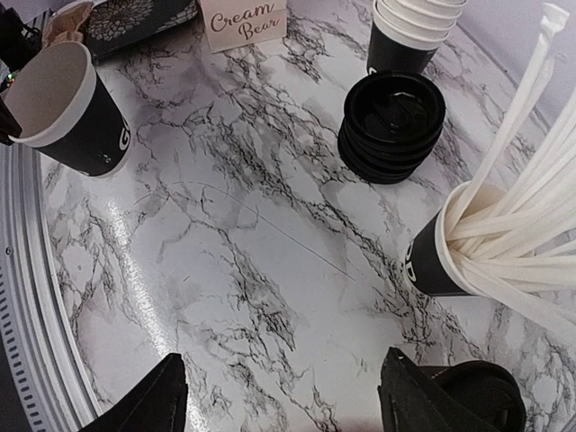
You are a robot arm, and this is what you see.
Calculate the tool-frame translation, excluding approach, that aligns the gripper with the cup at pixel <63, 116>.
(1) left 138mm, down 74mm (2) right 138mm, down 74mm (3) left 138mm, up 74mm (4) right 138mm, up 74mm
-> (3)
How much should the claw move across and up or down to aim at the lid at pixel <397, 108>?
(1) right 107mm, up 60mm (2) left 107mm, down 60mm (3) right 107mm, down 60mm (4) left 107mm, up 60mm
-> (1)
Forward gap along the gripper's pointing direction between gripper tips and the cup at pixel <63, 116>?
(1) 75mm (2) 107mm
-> (2)
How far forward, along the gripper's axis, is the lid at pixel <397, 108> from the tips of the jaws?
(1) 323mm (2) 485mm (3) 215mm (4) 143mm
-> (3)
